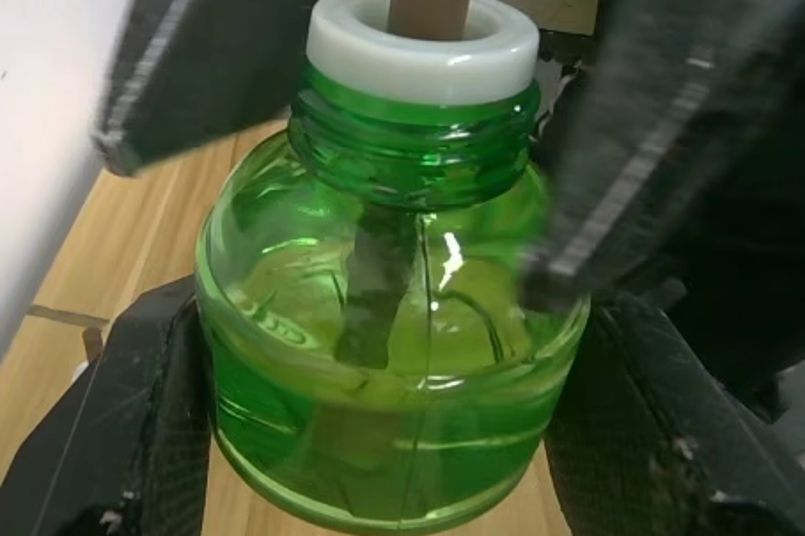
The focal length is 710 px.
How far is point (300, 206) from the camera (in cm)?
6.9
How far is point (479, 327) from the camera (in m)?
0.07
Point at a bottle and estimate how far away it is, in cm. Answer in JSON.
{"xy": [389, 384], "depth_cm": 6.5}
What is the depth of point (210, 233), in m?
0.07
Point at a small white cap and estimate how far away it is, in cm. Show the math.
Pixel: (483, 68)
Opposite edges: (308, 33), (535, 59)
Span in pixels = √((535 - 308)² + (59 - 33)²) = 228 px
True span ≈ 2.0 cm
Distance = focal length · true span / span in pixels = 710 · 2.0 / 228 = 6.2 cm
